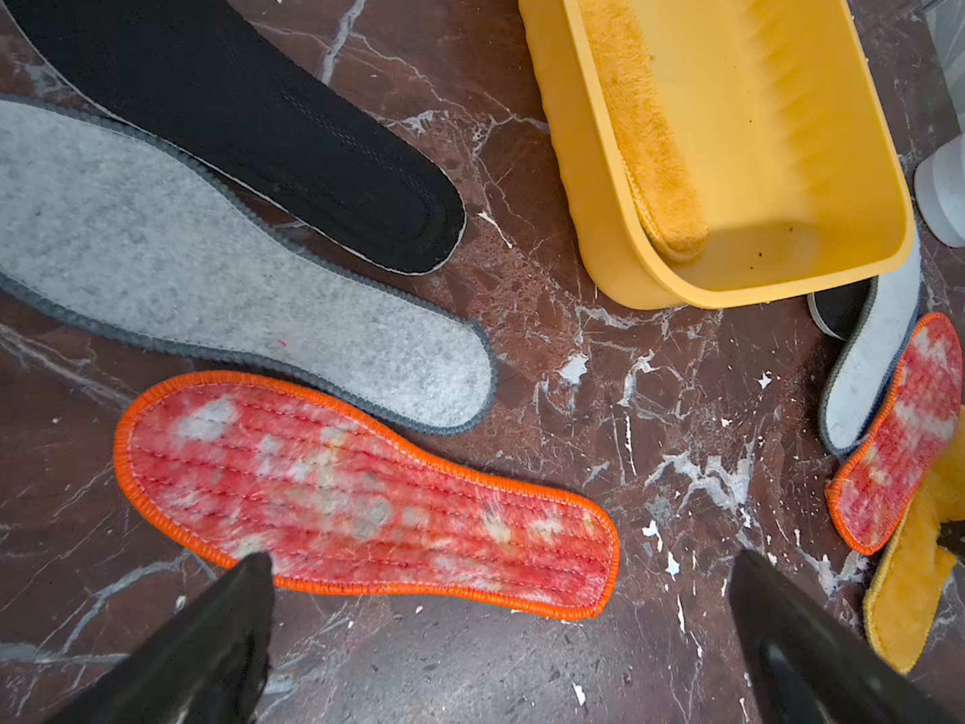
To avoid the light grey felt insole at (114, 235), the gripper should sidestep right.
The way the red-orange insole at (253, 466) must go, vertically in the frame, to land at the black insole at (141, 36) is up.
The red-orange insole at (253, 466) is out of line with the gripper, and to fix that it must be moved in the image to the right.
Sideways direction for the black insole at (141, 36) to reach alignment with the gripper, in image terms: right.
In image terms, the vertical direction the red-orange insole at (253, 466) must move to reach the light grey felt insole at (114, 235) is up.
